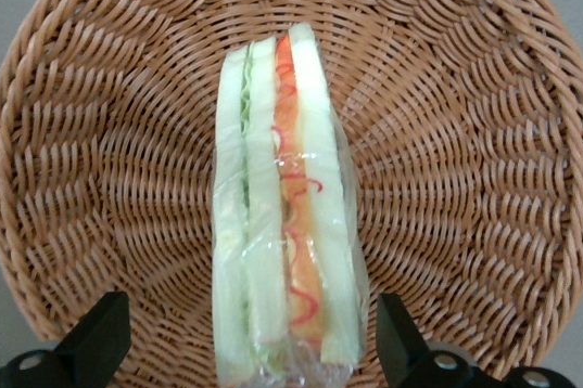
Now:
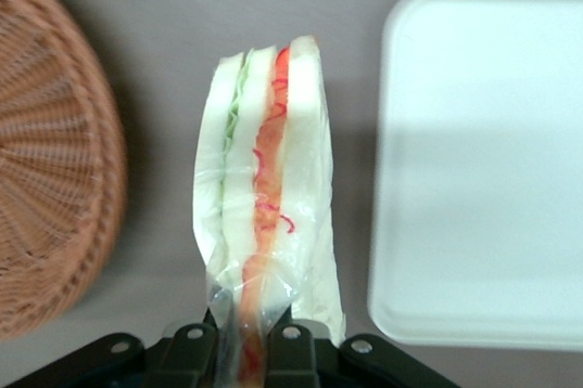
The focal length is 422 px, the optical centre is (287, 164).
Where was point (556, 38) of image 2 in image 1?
out of view
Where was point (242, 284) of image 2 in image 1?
moved
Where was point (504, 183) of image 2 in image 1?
out of view
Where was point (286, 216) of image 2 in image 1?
moved
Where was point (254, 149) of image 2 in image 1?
moved
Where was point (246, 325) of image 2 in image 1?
moved
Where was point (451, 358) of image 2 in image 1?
out of view
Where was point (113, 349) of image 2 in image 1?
on the gripper
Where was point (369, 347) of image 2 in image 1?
on the gripper
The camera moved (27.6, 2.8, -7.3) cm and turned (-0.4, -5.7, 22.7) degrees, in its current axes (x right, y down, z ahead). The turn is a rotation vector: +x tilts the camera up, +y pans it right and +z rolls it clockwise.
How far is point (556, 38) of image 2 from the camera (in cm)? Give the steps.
Match in image 1: out of view, so can't triangulate
Depth ≈ 28.4 cm
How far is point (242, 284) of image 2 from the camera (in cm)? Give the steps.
Match in image 1: it moved, so can't triangulate
Depth ≈ 14.2 cm
